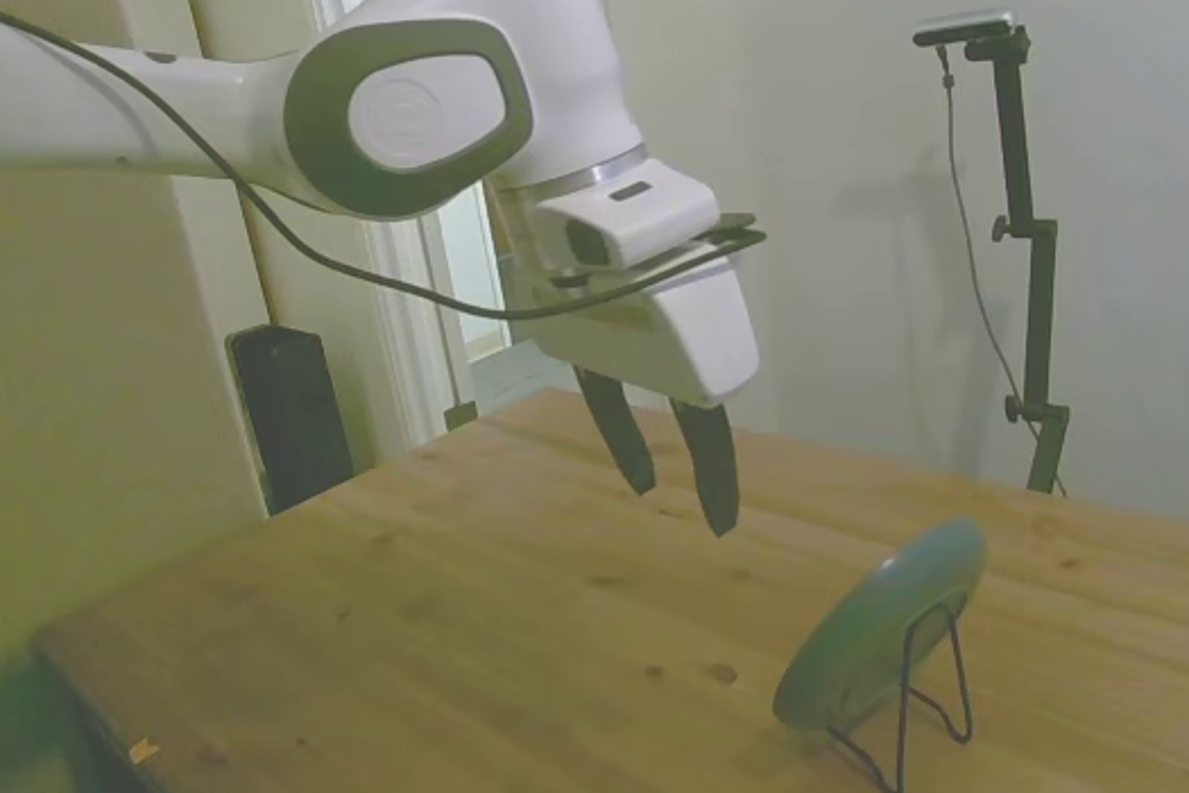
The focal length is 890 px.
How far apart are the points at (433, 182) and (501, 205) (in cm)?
7.4
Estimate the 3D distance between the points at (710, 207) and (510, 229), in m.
0.113
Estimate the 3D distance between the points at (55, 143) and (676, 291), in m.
0.301
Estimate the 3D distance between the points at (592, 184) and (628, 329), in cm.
8.0
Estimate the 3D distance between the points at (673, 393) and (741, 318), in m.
0.065
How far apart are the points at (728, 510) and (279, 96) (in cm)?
32.1
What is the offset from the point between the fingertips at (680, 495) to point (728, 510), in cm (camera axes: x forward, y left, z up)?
-3.9, -2.7, 0.0
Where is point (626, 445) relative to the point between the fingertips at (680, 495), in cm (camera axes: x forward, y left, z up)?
2.2, 3.5, 2.7
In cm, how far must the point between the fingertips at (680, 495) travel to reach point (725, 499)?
5.0
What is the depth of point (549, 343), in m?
0.574
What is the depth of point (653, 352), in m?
0.465
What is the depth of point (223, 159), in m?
0.473
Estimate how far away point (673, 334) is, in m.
0.431
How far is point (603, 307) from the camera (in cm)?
49.6
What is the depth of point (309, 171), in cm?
39.5
